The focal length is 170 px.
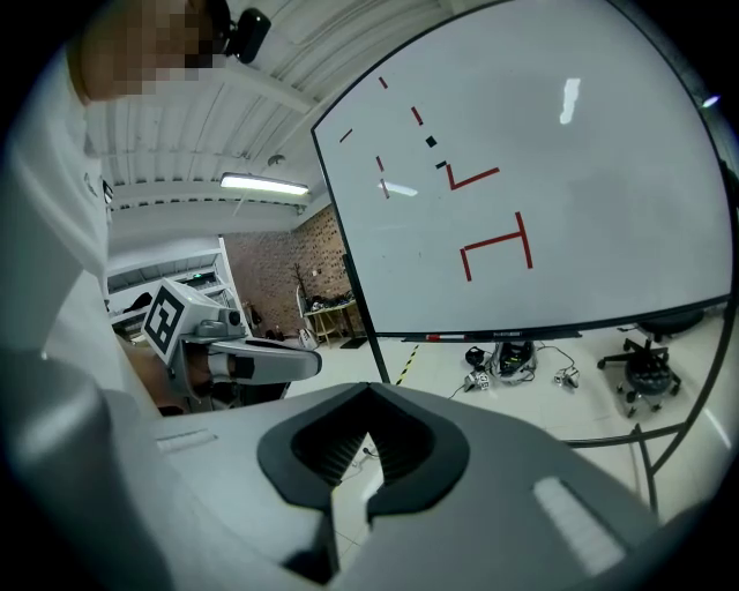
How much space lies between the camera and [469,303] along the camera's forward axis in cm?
41.0

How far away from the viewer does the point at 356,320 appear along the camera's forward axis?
3.35 metres

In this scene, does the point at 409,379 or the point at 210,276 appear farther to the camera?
the point at 210,276

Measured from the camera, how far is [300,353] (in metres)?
0.15

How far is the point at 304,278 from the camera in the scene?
3.85m

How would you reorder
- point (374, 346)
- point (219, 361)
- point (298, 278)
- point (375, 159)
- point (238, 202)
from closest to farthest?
1. point (219, 361)
2. point (375, 159)
3. point (374, 346)
4. point (238, 202)
5. point (298, 278)

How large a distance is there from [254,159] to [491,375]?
3569mm

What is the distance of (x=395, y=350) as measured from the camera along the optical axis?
2357mm

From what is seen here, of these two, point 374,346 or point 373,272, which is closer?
point 373,272

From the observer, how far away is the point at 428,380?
1.55 metres

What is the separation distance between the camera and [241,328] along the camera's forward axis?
0.19m

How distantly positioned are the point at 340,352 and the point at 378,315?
244.4 cm

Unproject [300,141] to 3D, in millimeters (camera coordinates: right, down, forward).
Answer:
(-943, -2051, 1767)

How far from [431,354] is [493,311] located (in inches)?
69.36

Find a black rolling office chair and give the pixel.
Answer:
(641, 367)

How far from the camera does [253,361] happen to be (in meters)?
0.13

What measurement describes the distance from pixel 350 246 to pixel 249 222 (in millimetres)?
3298

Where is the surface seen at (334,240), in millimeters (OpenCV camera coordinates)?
(-722, -1061, 3210)
